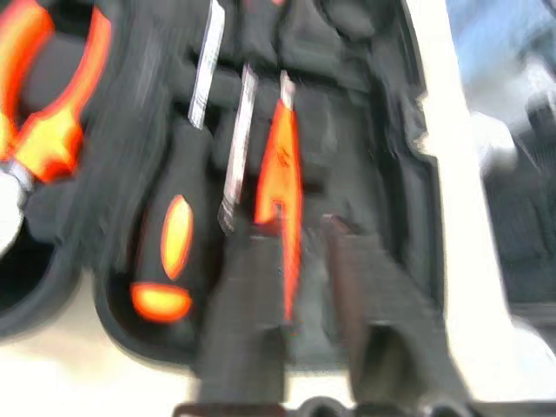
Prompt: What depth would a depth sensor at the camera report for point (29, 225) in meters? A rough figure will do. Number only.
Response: 0.13

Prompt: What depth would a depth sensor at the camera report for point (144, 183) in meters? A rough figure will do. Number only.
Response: 0.14

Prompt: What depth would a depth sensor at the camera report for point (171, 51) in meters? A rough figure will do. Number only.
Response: 0.17

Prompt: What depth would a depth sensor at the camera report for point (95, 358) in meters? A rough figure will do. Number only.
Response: 0.13

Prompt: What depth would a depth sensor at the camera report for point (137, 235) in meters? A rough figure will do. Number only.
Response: 0.14

